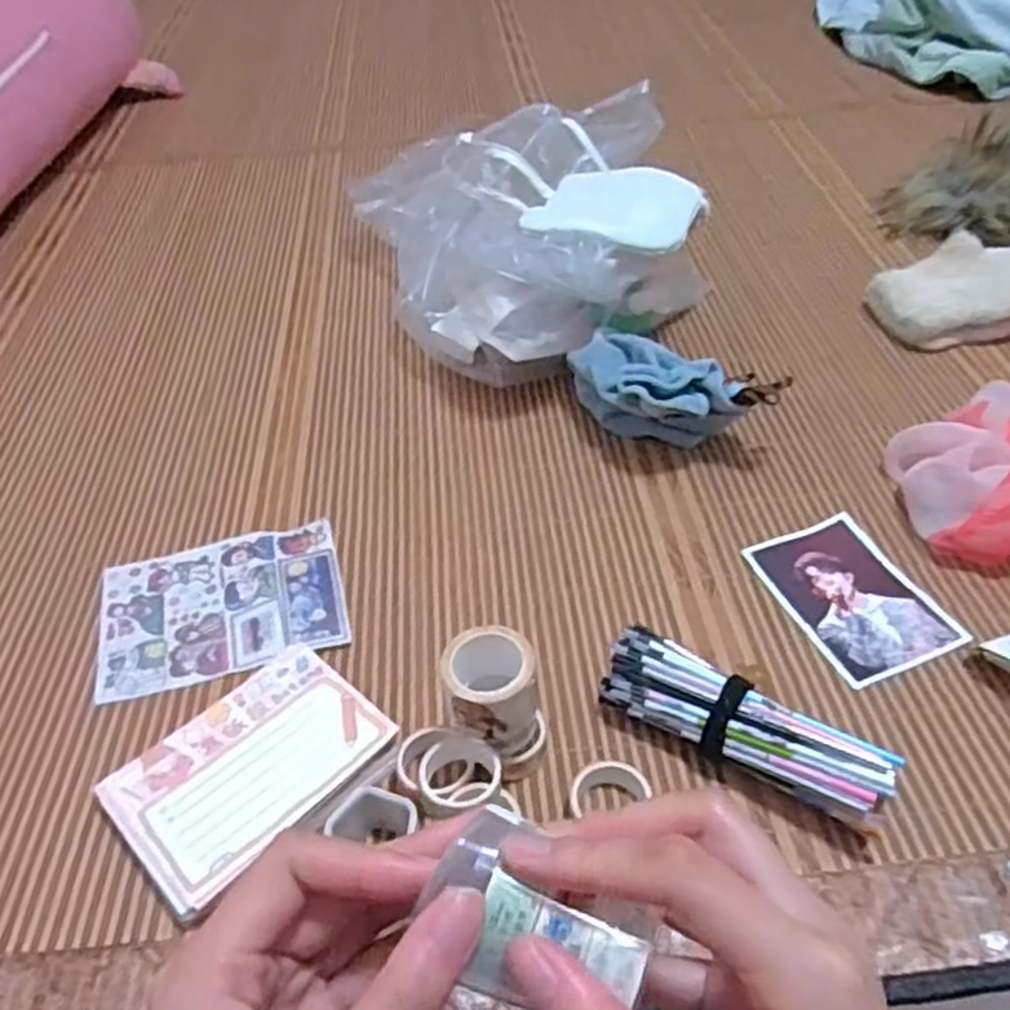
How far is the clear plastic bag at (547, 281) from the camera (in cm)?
70.4
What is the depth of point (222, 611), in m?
0.498
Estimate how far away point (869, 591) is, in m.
0.482
